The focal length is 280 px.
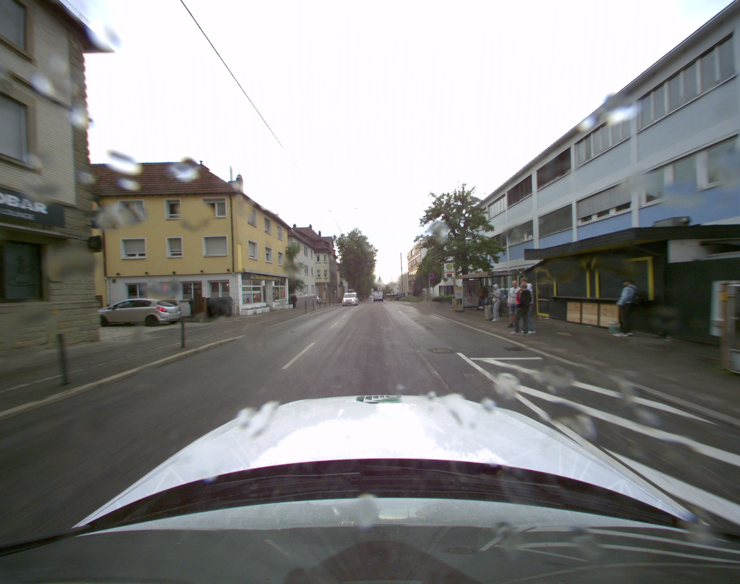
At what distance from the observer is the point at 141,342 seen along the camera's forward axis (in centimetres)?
951

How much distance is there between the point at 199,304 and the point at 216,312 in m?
3.32

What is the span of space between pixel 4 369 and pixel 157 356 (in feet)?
10.3

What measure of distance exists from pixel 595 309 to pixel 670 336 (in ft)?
7.83

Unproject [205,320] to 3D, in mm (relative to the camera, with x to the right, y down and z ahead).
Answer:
(-9845, 1709, 16075)

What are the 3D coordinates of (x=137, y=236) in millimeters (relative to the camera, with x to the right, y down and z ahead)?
(-17388, -3889, 20222)

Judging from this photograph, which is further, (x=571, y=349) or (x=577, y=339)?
(x=577, y=339)

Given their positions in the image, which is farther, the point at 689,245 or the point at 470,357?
the point at 689,245

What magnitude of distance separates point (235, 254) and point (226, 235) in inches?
64.7

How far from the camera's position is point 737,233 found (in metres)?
7.35

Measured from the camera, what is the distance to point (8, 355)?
24.6 ft

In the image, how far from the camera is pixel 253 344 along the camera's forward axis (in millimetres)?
8975

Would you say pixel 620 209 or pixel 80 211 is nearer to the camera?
pixel 80 211

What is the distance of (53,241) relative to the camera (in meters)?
8.69

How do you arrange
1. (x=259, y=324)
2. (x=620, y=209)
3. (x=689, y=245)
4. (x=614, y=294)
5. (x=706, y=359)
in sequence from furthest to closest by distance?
(x=620, y=209)
(x=259, y=324)
(x=614, y=294)
(x=689, y=245)
(x=706, y=359)

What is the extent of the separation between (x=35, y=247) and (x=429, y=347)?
12228 mm

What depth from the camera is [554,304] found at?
12.2 metres

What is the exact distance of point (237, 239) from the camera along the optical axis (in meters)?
20.4

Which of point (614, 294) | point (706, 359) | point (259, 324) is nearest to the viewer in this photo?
point (706, 359)

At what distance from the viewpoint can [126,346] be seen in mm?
8969

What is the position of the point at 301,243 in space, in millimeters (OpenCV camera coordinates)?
(-10532, -6636, 39839)

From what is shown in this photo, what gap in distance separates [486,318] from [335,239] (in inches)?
2060

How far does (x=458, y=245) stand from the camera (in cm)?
2030
